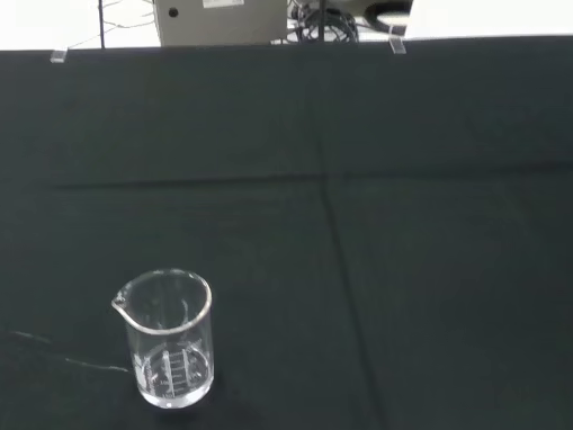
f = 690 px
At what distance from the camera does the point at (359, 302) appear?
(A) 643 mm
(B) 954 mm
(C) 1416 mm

(A) 643 mm

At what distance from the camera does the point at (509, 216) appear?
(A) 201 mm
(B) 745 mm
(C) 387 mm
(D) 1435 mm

(B) 745 mm

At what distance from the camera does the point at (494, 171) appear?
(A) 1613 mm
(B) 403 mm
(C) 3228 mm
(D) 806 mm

(D) 806 mm

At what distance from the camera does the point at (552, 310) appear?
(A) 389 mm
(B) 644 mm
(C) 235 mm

(B) 644 mm

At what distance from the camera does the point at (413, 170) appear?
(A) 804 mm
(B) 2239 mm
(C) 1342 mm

(A) 804 mm

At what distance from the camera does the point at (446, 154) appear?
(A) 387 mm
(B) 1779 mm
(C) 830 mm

(C) 830 mm

